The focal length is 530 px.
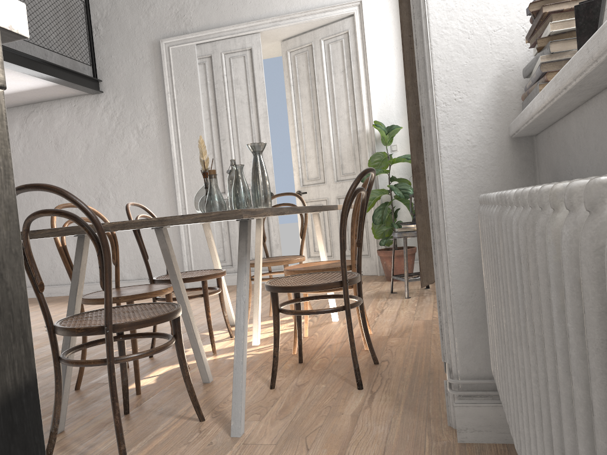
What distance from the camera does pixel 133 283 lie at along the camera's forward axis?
642 cm

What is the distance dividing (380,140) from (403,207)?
76cm

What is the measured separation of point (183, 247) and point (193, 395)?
4.38 m

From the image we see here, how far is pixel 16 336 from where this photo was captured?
0.41 m

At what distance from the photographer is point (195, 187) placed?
6.17m

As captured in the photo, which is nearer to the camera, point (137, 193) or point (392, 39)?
point (392, 39)

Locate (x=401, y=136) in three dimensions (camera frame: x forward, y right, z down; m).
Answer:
(5.55, 1.04, -1.01)

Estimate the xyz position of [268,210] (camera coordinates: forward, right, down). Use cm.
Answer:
(181, -12, -7)

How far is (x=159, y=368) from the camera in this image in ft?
9.21

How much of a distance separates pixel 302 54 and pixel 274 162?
4197cm

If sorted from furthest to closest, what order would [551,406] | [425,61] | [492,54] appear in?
[425,61] > [492,54] > [551,406]

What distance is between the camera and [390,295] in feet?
14.4

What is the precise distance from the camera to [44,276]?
6.78m

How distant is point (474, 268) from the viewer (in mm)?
1592

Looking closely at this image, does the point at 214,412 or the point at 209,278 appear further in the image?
the point at 209,278

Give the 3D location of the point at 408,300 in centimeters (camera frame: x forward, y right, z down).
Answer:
(406, 81, 53)

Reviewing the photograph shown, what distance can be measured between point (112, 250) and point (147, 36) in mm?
4241

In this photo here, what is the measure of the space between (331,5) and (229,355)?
4204mm

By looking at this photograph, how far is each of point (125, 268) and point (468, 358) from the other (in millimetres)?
5555

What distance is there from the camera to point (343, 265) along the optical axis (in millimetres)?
2186

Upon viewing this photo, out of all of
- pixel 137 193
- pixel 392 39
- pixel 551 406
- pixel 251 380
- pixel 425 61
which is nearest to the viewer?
pixel 551 406

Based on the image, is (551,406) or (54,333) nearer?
(551,406)

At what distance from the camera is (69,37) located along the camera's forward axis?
6.48 meters
